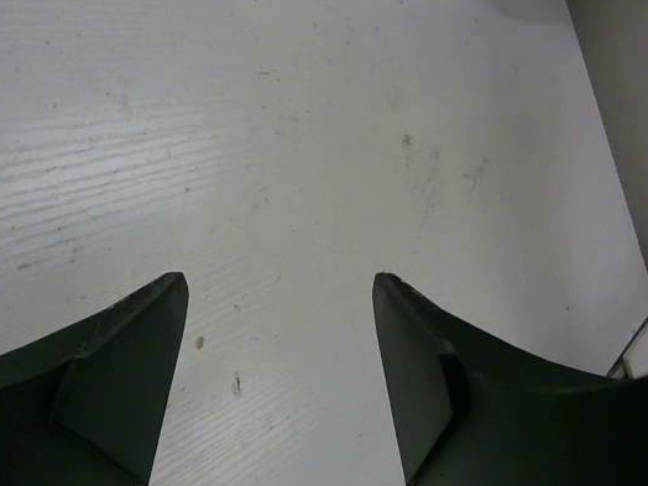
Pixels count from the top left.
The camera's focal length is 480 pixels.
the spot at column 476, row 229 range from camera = 37.6 centimetres
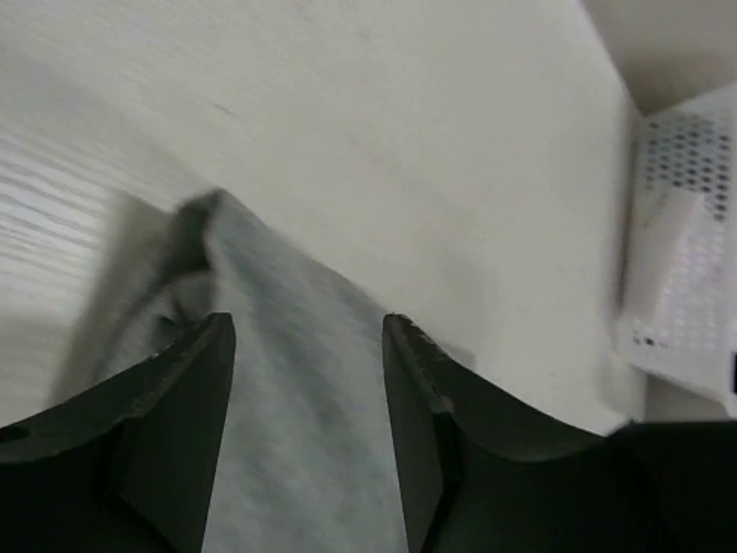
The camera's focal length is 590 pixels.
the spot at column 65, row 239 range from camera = 16.8 centimetres
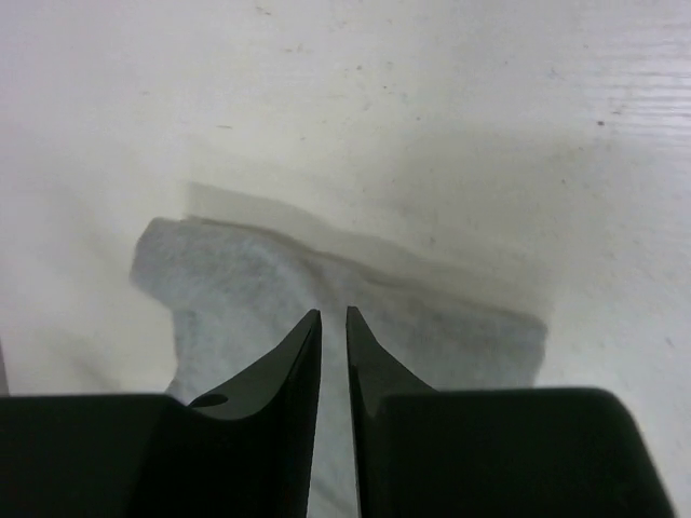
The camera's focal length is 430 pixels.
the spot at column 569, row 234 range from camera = 15.9 centimetres
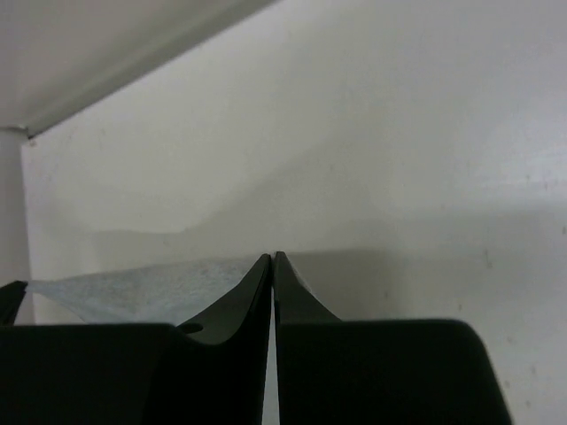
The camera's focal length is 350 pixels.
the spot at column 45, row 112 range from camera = 59.3 centimetres
